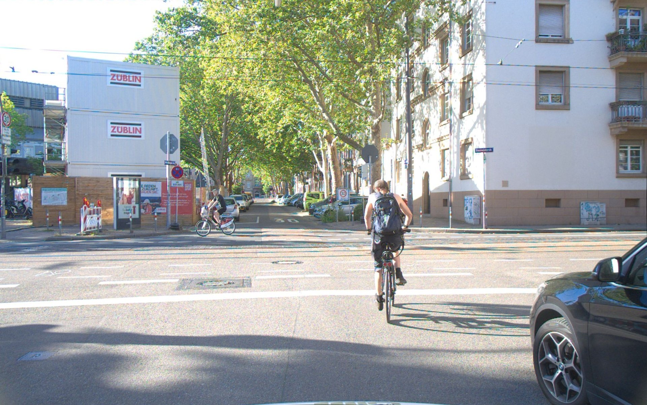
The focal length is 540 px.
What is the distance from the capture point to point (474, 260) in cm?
1355

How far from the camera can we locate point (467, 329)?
678cm

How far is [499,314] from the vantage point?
7.54 m

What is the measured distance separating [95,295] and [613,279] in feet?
26.9

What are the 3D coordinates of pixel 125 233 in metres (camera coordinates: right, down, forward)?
(-8.95, 1.41, 23.96)

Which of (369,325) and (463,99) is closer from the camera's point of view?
(369,325)

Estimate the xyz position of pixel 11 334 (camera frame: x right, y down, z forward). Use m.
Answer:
(-3.87, 1.57, 6.63)

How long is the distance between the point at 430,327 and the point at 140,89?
2861 cm

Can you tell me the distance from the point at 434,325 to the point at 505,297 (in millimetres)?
2459

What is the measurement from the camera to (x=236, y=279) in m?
10.5

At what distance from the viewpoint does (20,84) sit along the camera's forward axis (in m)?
70.7

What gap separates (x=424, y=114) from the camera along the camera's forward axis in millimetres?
36302

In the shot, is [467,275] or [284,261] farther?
[284,261]

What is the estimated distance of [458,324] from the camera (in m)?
6.80

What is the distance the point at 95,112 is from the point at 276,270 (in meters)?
22.9

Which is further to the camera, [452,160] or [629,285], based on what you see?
[452,160]

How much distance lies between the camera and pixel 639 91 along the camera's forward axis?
2764 cm

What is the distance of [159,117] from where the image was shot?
31971mm

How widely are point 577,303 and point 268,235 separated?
2003cm

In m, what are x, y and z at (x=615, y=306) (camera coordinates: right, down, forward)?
(1.83, 0.65, 3.46)

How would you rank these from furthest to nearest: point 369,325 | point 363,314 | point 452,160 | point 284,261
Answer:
point 452,160
point 284,261
point 363,314
point 369,325

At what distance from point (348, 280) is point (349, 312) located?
9.06 ft

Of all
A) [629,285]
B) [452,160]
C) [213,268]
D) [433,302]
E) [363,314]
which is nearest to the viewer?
[629,285]
